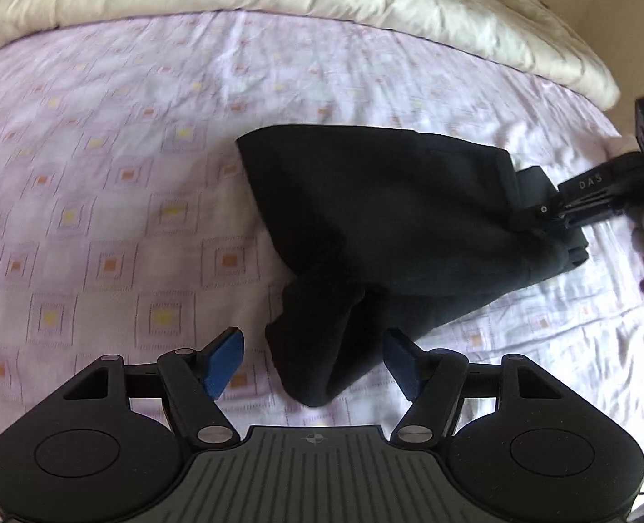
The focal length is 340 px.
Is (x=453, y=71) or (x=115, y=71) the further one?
(x=453, y=71)

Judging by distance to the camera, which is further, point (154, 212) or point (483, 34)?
point (483, 34)

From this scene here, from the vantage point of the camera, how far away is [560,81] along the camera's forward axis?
63.5 cm

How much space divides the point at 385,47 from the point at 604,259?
18.08 inches

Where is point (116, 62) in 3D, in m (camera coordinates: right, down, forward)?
(-0.256, -0.250, 0.313)

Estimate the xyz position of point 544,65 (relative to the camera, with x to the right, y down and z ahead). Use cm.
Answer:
(54.2, -47.2, 58.6)

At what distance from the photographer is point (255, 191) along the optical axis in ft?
0.811

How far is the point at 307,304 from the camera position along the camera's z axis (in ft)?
0.600

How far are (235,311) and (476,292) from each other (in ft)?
0.556

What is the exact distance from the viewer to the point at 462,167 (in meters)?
0.272

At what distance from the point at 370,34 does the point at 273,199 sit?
437mm

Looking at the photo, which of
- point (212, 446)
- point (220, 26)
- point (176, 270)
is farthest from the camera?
point (220, 26)

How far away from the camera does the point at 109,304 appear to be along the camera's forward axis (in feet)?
0.622

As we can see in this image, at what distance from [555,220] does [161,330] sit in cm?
30.9

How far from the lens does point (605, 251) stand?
34.9cm

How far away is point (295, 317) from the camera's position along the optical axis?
0.597ft

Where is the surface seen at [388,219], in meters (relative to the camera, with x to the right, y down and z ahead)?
(0.046, -0.030, 0.233)

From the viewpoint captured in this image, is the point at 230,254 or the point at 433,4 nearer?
the point at 230,254

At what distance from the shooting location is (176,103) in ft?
0.944

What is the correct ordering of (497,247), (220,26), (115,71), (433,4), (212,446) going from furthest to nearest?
(433,4), (220,26), (115,71), (497,247), (212,446)

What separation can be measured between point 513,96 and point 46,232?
72.1cm

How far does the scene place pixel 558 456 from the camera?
4.6 cm

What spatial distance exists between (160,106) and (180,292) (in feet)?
0.655
